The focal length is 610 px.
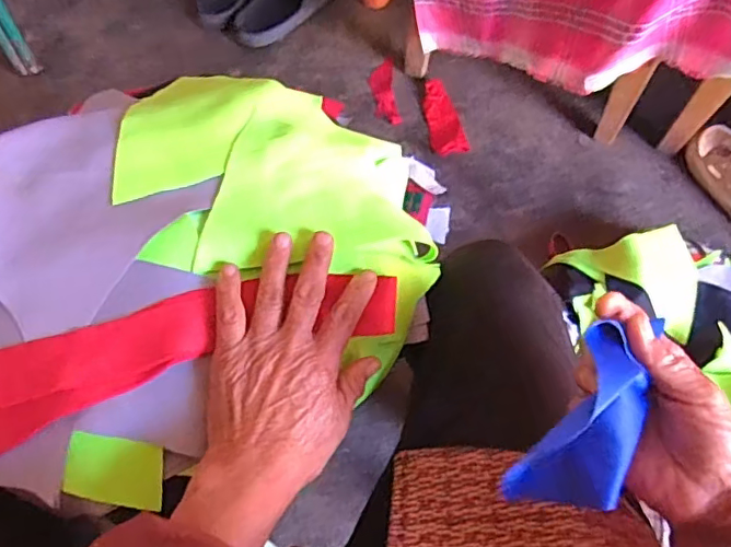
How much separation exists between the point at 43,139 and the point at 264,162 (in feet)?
0.513

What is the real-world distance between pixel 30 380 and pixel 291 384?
0.166 metres

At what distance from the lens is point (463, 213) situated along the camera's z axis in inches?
38.61

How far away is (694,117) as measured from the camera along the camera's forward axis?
3.156 feet

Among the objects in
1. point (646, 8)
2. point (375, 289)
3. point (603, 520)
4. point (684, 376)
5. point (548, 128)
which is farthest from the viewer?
point (548, 128)

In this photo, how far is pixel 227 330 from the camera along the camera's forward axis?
0.381 meters

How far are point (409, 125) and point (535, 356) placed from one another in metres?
0.686

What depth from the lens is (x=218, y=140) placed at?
0.456 metres

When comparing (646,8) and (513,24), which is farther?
(513,24)

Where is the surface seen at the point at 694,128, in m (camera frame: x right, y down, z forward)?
(0.522, -0.230, 0.969)

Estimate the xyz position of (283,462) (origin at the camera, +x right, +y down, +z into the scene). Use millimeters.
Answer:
(-47, 108, 348)

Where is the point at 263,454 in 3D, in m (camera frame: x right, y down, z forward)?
(-0.058, 0.103, 0.346)

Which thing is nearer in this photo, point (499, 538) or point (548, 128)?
point (499, 538)

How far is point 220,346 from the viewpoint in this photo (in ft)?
1.243

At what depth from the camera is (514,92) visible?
1098 millimetres

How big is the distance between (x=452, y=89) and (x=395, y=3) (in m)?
0.220

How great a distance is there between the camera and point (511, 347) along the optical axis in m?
0.443

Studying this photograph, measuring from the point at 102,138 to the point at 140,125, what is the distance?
0.029 meters

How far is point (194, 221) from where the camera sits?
1.348 ft

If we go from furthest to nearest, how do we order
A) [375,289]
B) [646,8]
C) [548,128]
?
[548,128] → [646,8] → [375,289]

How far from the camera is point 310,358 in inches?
14.72

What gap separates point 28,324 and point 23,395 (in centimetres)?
4.5

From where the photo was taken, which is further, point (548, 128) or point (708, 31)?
point (548, 128)
